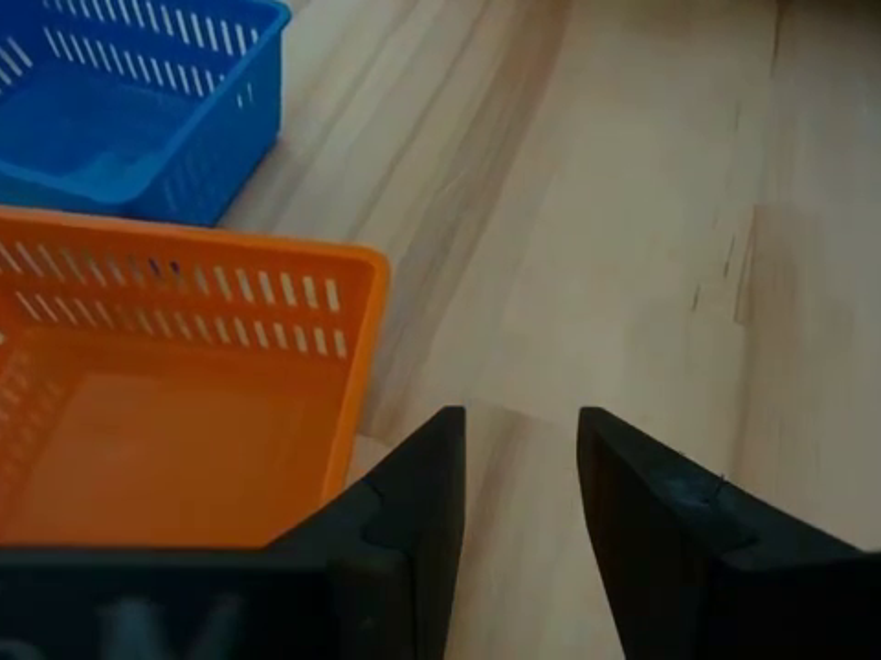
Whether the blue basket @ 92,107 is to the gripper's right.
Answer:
no
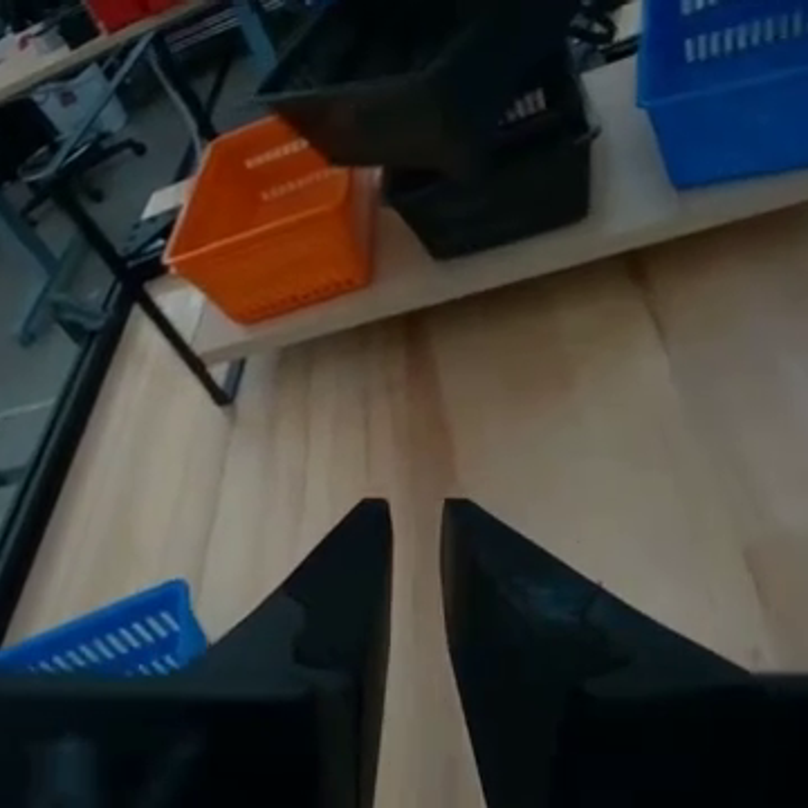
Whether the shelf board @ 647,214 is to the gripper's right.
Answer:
yes
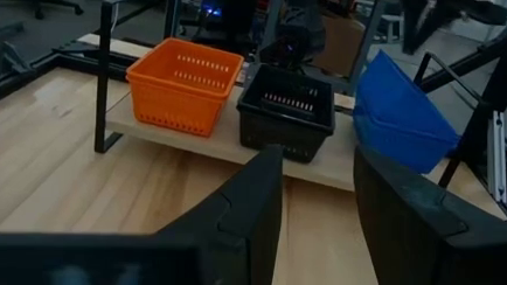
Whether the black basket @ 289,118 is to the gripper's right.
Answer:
no
